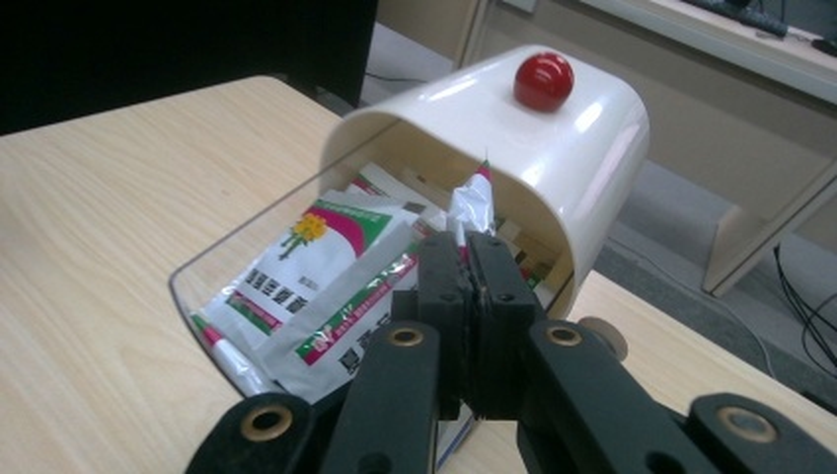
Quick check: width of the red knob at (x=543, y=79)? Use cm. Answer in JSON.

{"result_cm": 2.5}

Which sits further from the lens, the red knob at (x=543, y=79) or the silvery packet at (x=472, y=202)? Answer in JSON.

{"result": "red knob"}

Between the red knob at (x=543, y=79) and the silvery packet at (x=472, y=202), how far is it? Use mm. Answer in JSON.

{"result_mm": 83}

